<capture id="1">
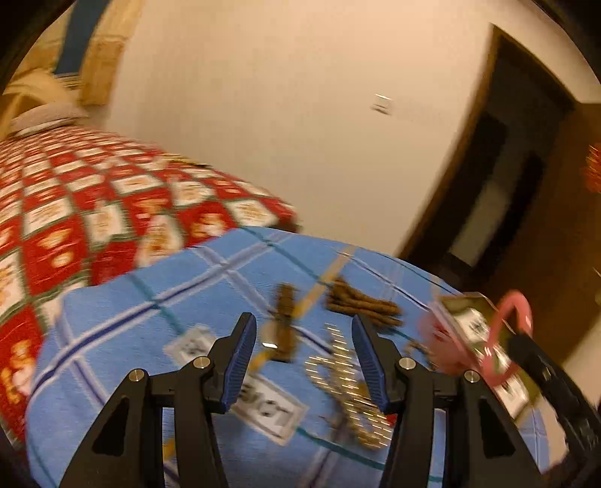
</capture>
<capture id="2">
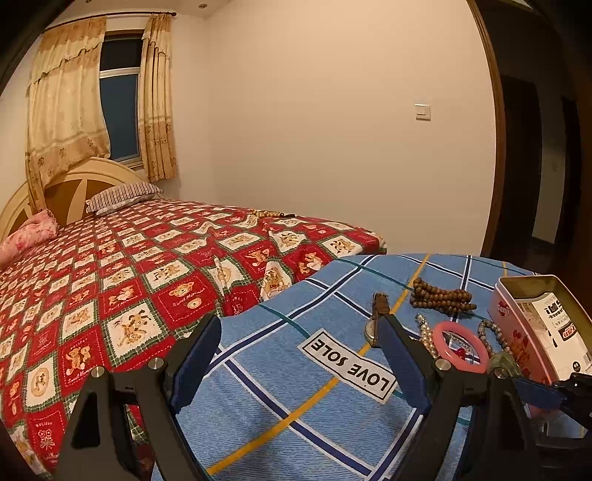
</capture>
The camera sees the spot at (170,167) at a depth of 174.9 cm.
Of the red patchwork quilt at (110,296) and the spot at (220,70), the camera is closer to the red patchwork quilt at (110,296).
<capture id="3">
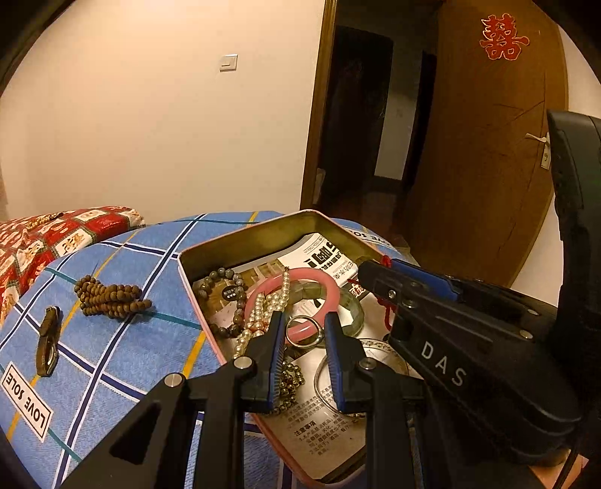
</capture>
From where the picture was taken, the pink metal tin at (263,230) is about 22.7 cm away.
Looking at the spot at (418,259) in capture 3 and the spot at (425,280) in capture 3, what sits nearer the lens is the spot at (425,280) in capture 3.
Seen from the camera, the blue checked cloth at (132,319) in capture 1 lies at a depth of 12.1 cm.
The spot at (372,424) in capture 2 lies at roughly 13.3 cm from the camera.
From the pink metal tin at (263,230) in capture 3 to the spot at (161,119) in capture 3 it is 122.9 cm.
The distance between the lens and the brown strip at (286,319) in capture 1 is 19.0 cm.
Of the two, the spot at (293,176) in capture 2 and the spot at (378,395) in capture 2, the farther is the spot at (293,176) in capture 2.
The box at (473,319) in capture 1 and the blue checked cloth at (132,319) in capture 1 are 43.6 cm apart.
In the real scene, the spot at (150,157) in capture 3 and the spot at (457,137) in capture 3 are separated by 173.8 cm, point to point.
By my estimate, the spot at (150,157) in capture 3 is 102.0 cm from the camera.
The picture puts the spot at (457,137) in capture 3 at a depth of 94.4 cm.
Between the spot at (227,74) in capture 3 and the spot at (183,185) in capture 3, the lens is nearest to the spot at (227,74) in capture 3.
